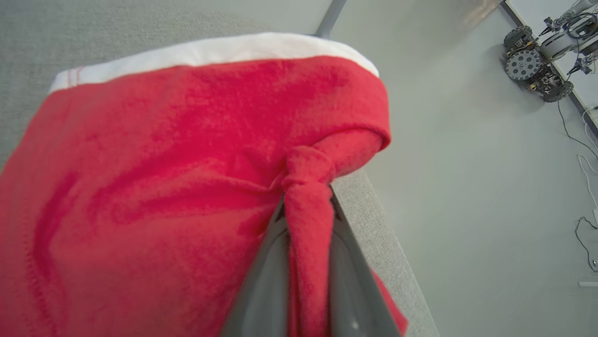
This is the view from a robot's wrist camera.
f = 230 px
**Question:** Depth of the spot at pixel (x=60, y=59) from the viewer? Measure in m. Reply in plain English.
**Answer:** About 0.144 meters from the camera.

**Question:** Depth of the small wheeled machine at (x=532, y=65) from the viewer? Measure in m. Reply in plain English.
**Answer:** About 1.487 meters from the camera.

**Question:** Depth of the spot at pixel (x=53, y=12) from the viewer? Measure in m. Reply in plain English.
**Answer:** About 0.157 meters from the camera.

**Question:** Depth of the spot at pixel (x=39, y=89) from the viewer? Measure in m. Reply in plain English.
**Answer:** About 0.132 meters from the camera.

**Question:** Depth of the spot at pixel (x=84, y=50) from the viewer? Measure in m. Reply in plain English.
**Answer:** About 0.153 meters from the camera.

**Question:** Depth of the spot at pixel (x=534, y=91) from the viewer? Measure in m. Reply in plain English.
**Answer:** About 1.654 meters from the camera.

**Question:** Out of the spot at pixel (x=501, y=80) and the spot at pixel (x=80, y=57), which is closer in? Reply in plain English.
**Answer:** The spot at pixel (x=80, y=57) is nearer the lens.

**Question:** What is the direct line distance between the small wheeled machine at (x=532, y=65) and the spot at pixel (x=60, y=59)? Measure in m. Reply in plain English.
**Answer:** About 2.300 meters.

